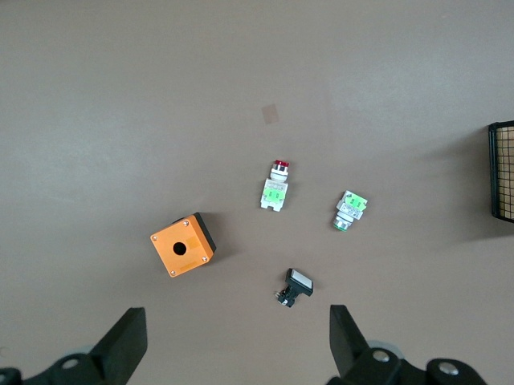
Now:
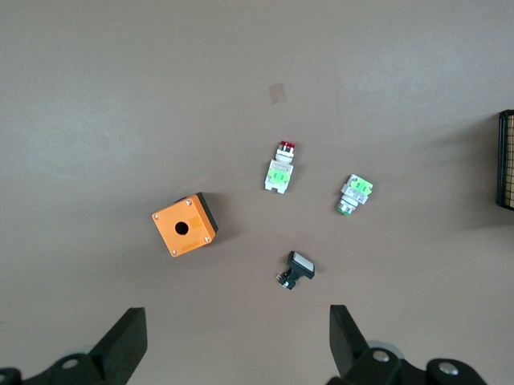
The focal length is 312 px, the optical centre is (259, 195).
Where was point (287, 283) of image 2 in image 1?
[286, 301]
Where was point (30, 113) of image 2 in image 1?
[32, 140]
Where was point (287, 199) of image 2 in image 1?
[283, 217]
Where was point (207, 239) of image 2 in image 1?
[205, 259]
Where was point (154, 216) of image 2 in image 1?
[153, 237]
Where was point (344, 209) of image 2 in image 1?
[339, 225]
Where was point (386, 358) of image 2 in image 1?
on the gripper
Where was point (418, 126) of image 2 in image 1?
[408, 141]
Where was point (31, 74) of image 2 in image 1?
[34, 104]
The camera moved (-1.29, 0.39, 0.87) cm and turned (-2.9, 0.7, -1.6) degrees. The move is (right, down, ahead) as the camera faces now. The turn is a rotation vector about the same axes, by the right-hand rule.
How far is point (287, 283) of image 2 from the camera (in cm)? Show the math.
Same point in image 1: (286, 301)
Lens distortion: small
Without the rotation = (286, 301) rotated by (2.9, -0.7, 1.6) degrees = (279, 284)
Disparity in x = 279 - 287 = -8 px, too small to triangulate
Depth: about 54.9 cm
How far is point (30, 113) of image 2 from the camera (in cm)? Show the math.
Same point in image 1: (32, 140)
Lens distortion: small
Without the rotation = (32, 140) rotated by (2.9, -0.7, 1.6) degrees = (25, 116)
Disparity in x = 25 - 30 = -5 px, too small to triangulate
Depth: about 52.7 cm
